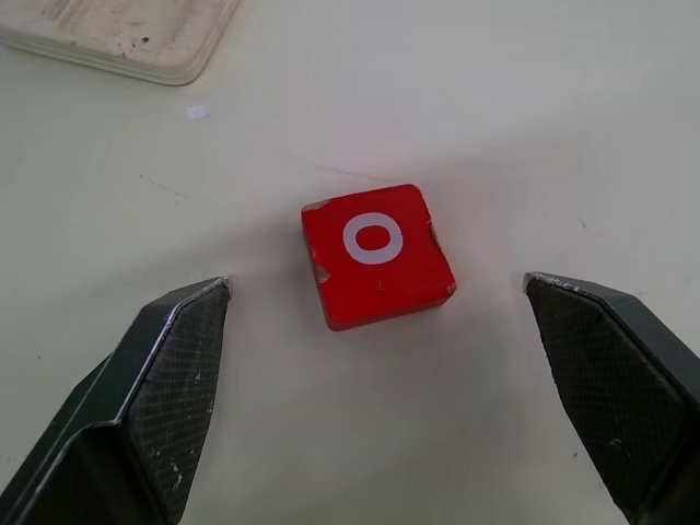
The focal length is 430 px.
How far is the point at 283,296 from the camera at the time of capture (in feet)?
0.347

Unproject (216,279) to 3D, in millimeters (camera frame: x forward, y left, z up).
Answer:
(101, 30, -4)

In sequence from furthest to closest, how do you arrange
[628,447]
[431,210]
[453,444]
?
[431,210] → [453,444] → [628,447]

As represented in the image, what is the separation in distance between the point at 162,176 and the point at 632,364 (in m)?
0.113

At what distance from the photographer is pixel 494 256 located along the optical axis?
0.111 metres

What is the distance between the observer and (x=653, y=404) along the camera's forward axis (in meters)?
0.061

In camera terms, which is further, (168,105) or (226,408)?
(168,105)

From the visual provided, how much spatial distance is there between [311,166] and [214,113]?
33 mm

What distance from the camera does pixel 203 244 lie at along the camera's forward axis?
0.110 m

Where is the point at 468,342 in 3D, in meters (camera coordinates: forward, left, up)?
(0.102, -0.029, -0.019)

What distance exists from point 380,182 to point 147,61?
8.0 centimetres

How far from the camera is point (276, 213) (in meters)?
0.114

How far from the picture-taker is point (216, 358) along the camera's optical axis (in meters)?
0.090

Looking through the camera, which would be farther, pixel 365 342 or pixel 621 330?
pixel 365 342

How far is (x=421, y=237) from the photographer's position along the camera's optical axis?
3.93 inches

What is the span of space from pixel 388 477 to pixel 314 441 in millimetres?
17

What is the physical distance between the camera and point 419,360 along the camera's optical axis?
100 mm

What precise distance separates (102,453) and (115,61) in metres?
0.117

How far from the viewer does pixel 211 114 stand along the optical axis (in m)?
0.125

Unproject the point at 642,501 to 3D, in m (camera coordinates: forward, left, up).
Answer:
(0.064, -0.044, -0.036)

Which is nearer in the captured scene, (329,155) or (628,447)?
(628,447)

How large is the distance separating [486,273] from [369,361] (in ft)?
0.123

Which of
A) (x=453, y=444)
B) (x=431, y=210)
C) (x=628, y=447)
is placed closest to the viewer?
(x=628, y=447)
